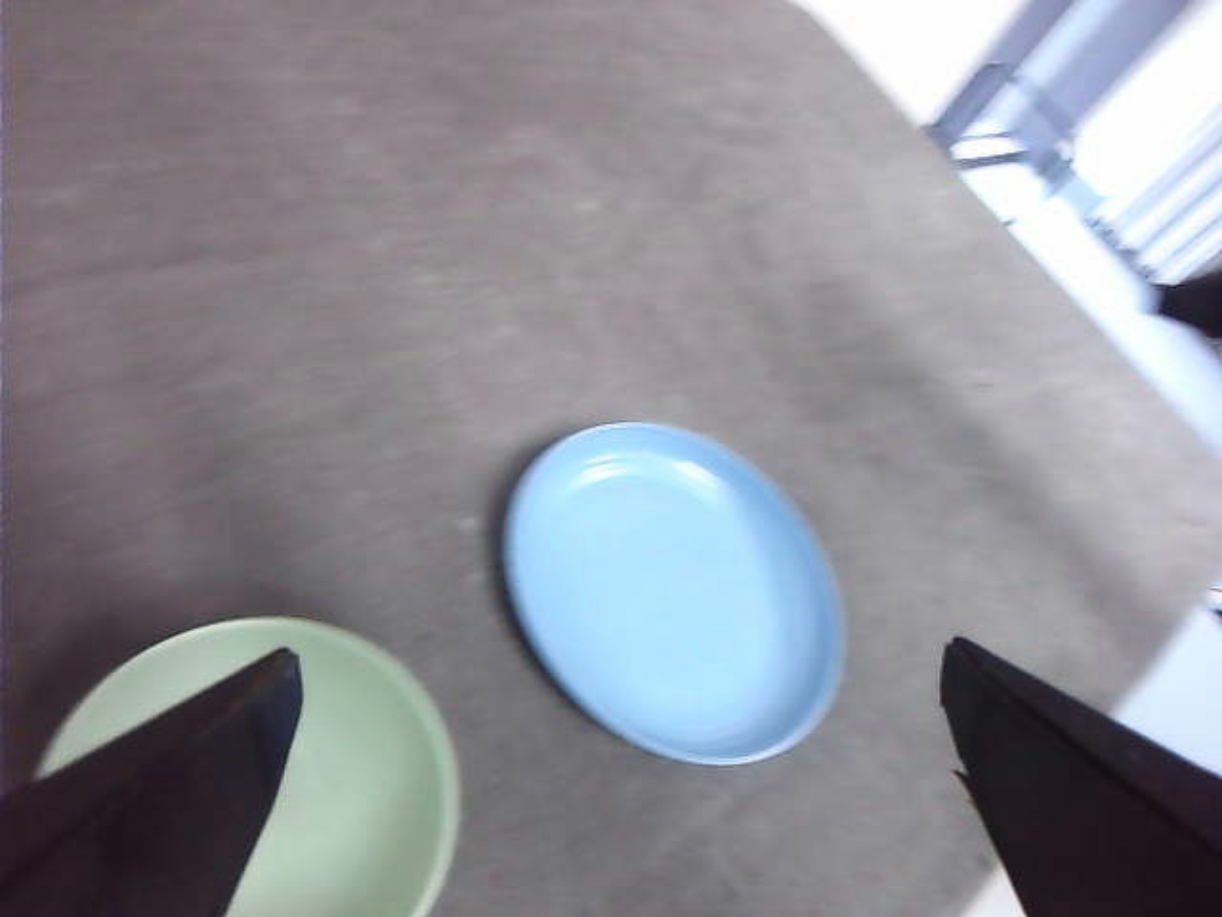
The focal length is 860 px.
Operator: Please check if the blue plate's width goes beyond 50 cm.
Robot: No.
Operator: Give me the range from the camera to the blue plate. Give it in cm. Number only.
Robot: 49.1
